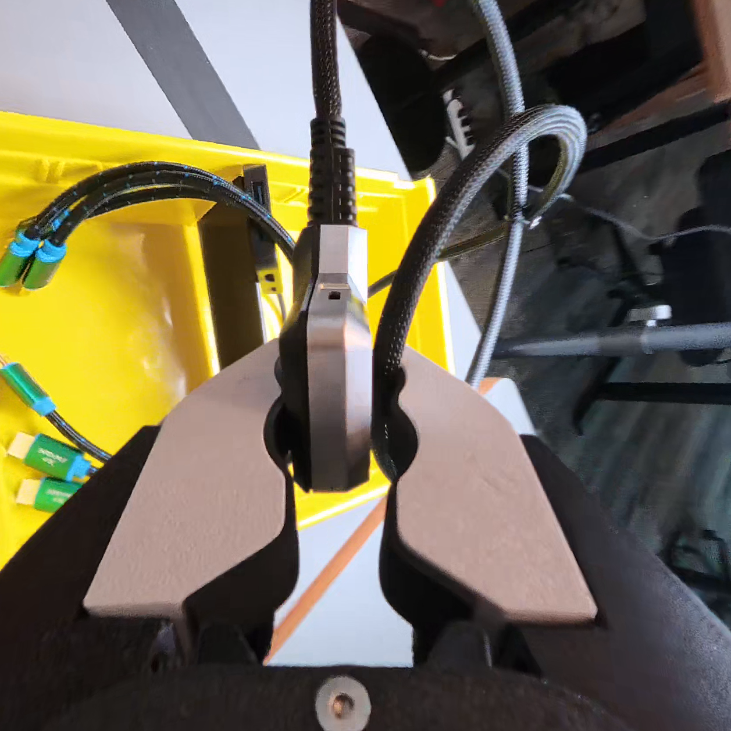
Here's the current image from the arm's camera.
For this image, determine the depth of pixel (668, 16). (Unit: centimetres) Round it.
~114 cm
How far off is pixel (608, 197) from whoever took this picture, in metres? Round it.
~2.36 m
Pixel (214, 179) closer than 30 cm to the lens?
yes
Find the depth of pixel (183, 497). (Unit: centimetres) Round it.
~8 cm
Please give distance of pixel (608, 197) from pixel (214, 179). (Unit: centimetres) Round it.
~257 cm
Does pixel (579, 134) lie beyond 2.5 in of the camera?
yes
